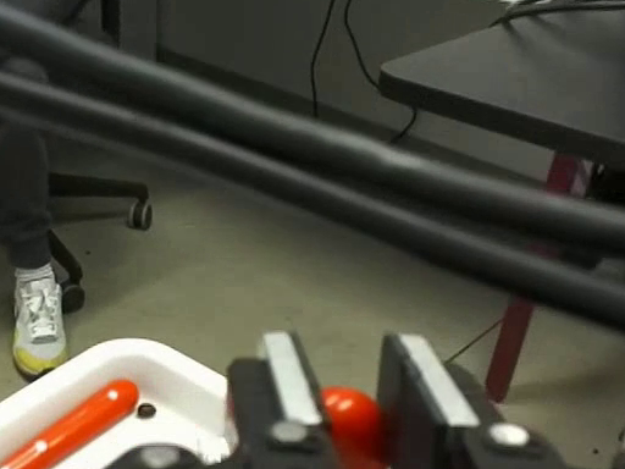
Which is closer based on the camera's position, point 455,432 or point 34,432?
point 455,432

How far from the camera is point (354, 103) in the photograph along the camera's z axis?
2.73 meters

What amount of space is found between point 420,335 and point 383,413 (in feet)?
5.84

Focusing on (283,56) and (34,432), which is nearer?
(34,432)

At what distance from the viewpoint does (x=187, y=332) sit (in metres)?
1.85

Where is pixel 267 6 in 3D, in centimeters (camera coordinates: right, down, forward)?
(-14.3, -69.0, 278.5)

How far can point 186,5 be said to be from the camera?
2965 millimetres

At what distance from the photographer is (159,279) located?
6.698 feet

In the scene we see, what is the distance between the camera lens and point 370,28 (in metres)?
2.61

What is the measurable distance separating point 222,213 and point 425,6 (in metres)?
0.77

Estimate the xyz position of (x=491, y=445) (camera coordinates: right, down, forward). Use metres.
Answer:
(0.025, 0.030, 0.130)

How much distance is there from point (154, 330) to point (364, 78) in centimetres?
115.8

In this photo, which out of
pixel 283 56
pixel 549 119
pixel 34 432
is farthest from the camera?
pixel 283 56

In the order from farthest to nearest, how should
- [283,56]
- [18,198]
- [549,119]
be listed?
[283,56] > [18,198] > [549,119]

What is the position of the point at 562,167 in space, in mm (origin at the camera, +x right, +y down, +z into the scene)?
(409, -108, 1590)

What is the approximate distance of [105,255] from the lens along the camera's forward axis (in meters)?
2.12

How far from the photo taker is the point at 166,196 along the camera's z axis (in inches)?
95.60

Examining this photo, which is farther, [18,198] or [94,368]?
[18,198]

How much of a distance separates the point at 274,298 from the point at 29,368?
23.35 inches

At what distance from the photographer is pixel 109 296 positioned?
1964 millimetres

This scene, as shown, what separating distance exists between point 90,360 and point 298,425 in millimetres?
331

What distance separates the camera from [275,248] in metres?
2.21

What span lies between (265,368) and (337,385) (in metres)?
1.60
